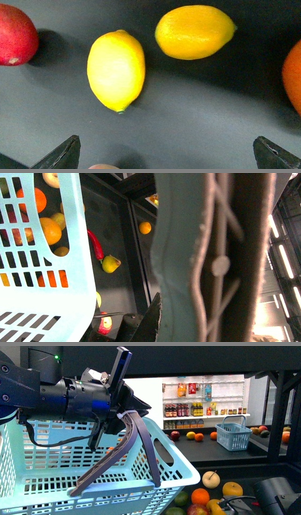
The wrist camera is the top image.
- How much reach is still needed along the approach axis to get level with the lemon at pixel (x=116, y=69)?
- Approx. 128 mm.
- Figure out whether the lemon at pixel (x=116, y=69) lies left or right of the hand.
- Left for the lemon at pixel (x=116, y=69).
